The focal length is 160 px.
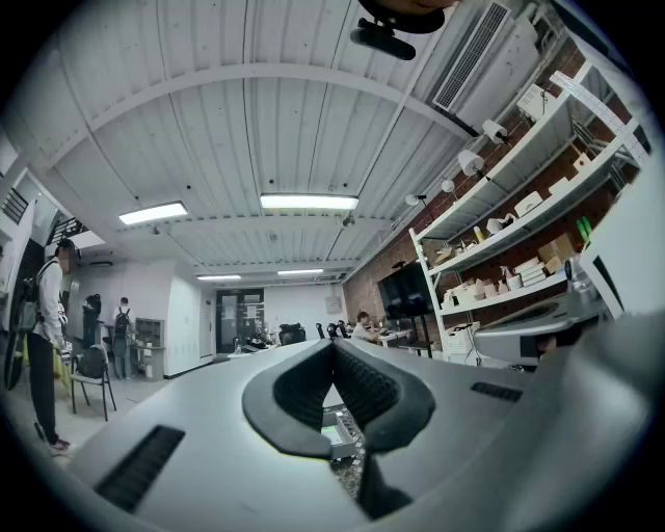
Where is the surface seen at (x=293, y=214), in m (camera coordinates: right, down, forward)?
(-0.624, -0.841, 2.557)

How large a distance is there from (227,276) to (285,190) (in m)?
2.817

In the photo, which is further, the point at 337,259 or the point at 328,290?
the point at 328,290

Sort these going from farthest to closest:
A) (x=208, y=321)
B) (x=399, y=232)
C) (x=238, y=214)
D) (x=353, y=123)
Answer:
1. (x=208, y=321)
2. (x=399, y=232)
3. (x=238, y=214)
4. (x=353, y=123)

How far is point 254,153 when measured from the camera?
144.7cm

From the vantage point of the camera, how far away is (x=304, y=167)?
176.5cm

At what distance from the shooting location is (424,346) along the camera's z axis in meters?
1.683

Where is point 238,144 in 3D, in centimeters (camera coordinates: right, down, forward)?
(-99.1, -128.8, 130.4)

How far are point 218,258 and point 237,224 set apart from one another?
1.902 metres

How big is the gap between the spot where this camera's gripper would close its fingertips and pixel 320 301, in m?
5.374

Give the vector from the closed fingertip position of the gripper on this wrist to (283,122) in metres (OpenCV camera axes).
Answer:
(-0.475, -1.465, 1.093)

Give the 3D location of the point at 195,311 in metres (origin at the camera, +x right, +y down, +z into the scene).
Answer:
(-3.915, 1.384, 3.633)

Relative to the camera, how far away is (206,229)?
2.158 metres

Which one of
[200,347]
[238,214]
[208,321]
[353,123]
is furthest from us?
[208,321]

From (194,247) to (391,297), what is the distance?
421.3 cm

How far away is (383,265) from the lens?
3.423 metres

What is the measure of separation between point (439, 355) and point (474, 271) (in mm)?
1367

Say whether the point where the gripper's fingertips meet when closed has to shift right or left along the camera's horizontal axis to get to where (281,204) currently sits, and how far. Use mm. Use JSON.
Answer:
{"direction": "left", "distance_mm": 596}

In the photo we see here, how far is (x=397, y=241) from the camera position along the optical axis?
2.942 m

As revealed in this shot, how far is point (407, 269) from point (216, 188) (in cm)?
288.8

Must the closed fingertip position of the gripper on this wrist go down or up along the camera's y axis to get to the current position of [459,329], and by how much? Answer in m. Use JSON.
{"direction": "down", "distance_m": 0.567}

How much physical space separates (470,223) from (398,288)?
1327 millimetres

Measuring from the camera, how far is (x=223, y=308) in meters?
4.563

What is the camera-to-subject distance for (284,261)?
4.330 metres

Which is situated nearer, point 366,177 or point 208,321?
point 366,177

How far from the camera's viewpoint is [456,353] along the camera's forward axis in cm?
105.2
